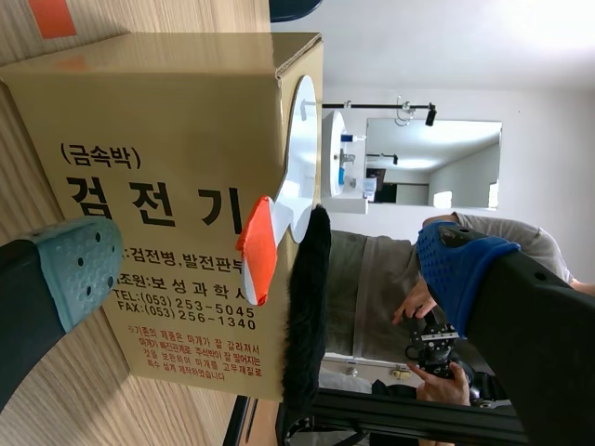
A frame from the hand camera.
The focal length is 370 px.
the surface at 290,315 ↔ the orange-red handle at 259,245 distance (mm):
70
the surface at 574,102 ↔ the surface at 355,46 distance (mm):
1419
the surface at 480,315 ↔ the surface at 421,198 distance (mm):
2637
the surface at 521,185 ↔ the surface at 476,242 distance (mm):
2551
